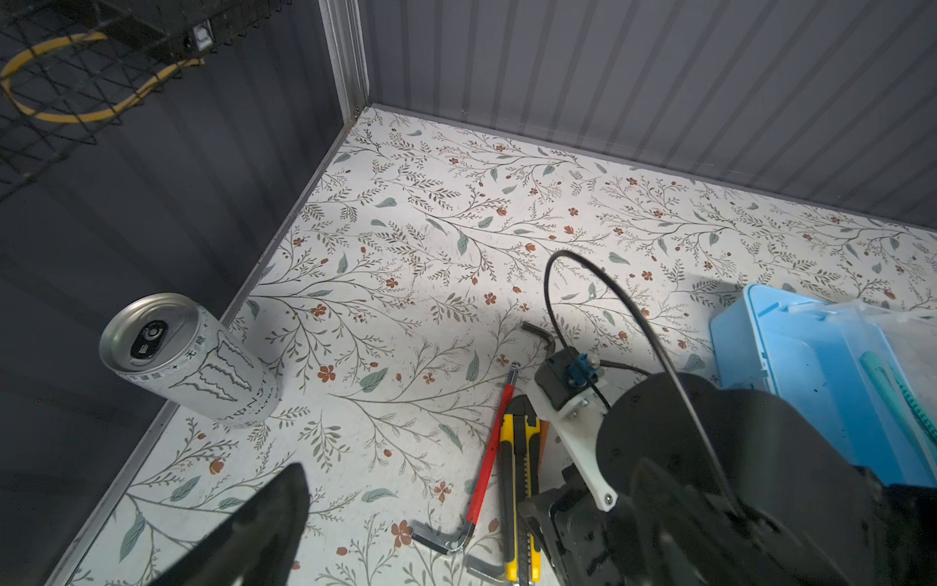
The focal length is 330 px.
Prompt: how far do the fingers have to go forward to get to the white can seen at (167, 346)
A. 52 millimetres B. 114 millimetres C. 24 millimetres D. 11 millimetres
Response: B

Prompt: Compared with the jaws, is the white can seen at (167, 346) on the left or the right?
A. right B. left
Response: B

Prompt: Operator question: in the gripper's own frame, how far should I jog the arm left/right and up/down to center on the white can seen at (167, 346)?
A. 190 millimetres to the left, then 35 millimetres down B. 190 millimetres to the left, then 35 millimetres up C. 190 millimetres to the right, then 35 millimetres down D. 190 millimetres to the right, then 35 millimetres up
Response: A

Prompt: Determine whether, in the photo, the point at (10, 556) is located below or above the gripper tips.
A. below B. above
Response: A

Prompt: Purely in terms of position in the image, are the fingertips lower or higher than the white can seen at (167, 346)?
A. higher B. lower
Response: B

